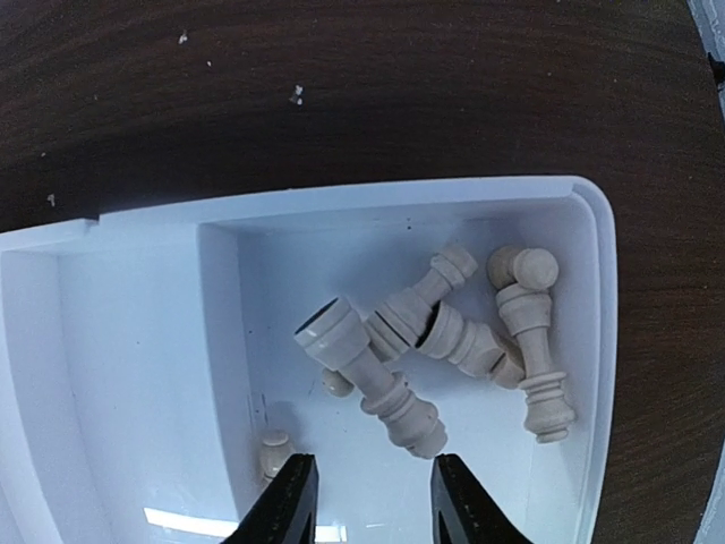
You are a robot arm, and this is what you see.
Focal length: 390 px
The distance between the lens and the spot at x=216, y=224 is 9.0 centimetres.
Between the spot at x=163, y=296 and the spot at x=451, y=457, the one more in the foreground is the spot at x=451, y=457.
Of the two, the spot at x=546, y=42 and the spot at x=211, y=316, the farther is the spot at x=546, y=42.
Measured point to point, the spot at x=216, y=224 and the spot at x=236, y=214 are 0.9 centimetres apart.
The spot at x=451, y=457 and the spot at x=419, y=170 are 9.1 centimetres apart.
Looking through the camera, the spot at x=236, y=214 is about 8.4 centimetres away.
